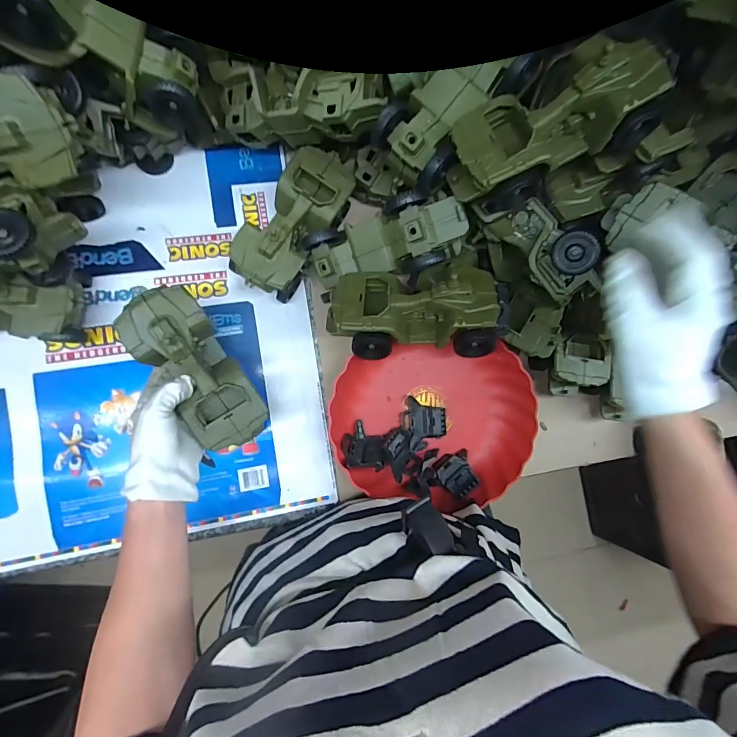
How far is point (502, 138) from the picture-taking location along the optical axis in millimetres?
385

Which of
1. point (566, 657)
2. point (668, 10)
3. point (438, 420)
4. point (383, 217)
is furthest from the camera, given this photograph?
point (438, 420)

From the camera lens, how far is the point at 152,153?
0.472 metres

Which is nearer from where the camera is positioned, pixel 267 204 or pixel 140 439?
pixel 140 439

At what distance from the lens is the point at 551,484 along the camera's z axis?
4.560 ft

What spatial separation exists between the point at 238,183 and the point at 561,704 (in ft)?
1.915

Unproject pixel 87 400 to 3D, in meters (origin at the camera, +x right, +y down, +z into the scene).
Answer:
(-0.332, 0.037, 0.475)

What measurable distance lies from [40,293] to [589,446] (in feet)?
2.273

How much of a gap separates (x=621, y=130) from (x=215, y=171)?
454 millimetres

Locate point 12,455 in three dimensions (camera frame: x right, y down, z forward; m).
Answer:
(-0.407, 0.099, 0.458)

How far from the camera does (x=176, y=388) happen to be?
1.329ft

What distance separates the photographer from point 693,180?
443mm

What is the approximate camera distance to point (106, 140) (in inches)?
15.49

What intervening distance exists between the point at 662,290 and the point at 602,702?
263mm

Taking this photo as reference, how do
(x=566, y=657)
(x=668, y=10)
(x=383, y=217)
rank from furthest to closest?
(x=383, y=217), (x=668, y=10), (x=566, y=657)

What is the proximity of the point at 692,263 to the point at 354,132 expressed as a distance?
33.5 centimetres

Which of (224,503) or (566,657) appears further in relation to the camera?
(224,503)

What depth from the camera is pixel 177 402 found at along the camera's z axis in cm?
40.4

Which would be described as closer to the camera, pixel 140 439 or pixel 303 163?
pixel 140 439

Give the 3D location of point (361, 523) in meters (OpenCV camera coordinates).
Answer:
(-0.007, 0.154, 0.399)

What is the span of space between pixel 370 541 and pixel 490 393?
0.847 ft

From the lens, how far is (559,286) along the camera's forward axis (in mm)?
438

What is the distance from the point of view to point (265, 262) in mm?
454
